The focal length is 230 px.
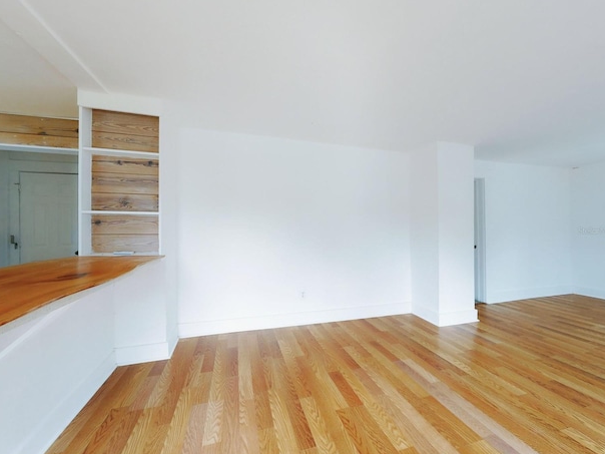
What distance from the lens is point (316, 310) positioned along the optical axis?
300 centimetres

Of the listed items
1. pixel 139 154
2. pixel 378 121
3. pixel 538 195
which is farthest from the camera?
pixel 538 195

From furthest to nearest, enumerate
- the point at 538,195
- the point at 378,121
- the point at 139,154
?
the point at 538,195 > the point at 378,121 > the point at 139,154

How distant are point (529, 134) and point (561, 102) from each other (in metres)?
0.81

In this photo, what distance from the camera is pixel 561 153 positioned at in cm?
358

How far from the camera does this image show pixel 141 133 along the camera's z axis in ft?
6.75

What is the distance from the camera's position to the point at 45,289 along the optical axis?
0.76 metres

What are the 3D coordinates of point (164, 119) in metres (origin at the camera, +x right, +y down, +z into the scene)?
(-1.28, -0.99, 2.09)

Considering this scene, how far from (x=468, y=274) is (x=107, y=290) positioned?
405cm

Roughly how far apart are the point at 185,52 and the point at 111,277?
1.41 meters

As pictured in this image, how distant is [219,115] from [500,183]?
14.6 feet

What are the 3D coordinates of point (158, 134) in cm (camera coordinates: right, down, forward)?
(-133, -84, 208)

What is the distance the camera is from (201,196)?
2625 mm

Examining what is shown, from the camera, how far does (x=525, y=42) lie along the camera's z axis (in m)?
1.41

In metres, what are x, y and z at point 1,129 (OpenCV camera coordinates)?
(-2.86, -0.92, 2.09)

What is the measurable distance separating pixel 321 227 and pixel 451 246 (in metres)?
1.68

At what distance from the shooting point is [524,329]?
2855mm

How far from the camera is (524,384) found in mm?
1829

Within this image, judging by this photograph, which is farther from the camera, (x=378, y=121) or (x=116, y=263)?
(x=378, y=121)

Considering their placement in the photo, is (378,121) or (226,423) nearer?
(226,423)

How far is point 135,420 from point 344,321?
2.31 m

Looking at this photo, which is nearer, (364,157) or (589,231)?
(364,157)

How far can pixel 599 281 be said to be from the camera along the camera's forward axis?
4.14 m
